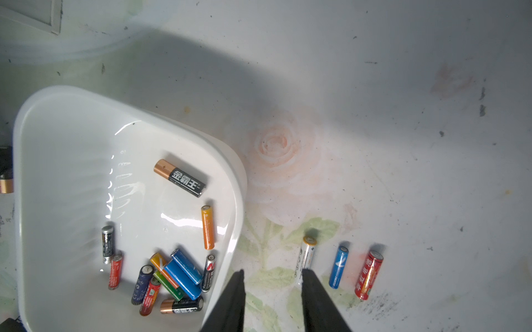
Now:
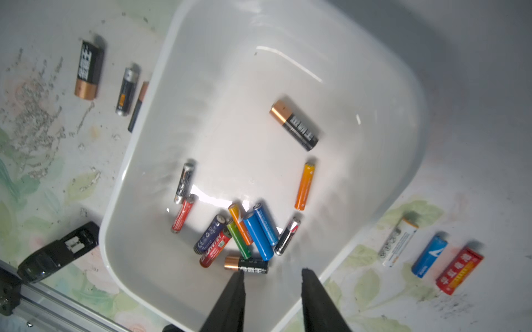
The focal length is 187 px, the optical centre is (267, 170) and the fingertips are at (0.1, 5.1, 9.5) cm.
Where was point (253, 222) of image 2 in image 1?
[173, 268]
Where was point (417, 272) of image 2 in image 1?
[332, 284]
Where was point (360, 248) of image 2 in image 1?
[279, 270]
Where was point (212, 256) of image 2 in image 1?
[148, 305]
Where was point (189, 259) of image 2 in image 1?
[131, 310]
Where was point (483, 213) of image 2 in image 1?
[374, 218]
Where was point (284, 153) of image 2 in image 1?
[182, 201]
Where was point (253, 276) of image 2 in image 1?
[188, 315]
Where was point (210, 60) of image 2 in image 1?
[84, 142]
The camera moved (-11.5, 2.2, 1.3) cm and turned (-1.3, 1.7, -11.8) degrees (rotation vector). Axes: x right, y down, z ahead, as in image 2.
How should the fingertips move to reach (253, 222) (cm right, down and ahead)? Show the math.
In image 1: (173, 268)
Lens distortion: small
Without the rotation = (173, 268) rotated by (1.3, -1.7, 11.8) degrees = (149, 242)
Disparity in x = 149 - 253 = -104 px
Pixels from centre = 149 - 267 = -118 px
Depth = (focal length * move right - pixels from centre * move ahead) / disparity = (187 * (-11.5) - (-118) * 1.3) / (-104) = (-2150.5 - (-153.4)) / (-104) = -1997.1 / (-104) = 19.2 cm
Right of the camera ≈ -1.4 cm
Down from the camera ≈ 5.0 cm
Offset = (right, down, depth) - fingertips = (-1.4, 5.0, 19.2) - (0.1, 5.1, 9.5) = (-1.5, -0.1, 9.7) cm
Would closing now pinch that exact spot? no
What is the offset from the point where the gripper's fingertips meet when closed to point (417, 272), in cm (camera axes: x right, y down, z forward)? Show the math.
In image 1: (332, 284)
Lens distortion: small
Without the rotation = (332, 284) rotated by (1.3, -1.7, 11.8) degrees = (301, 287)
Disparity in x = 301 - 417 = -116 px
Pixels from centre = 301 - 267 = 34 px
Depth = (focal length * move right - pixels from centre * move ahead) / disparity = (187 * (-11.5) - 34 * 1.3) / (-116) = (-2150.5 - 44.2) / (-116) = -2194.7 / (-116) = 18.9 cm
Right of the camera ≈ 15.3 cm
Down from the camera ≈ 9.7 cm
Offset = (right, down, depth) - fingertips = (15.3, 9.7, 18.9) - (0.1, 5.1, 9.5) = (15.2, 4.6, 9.4) cm
Would closing now pinch that exact spot? no
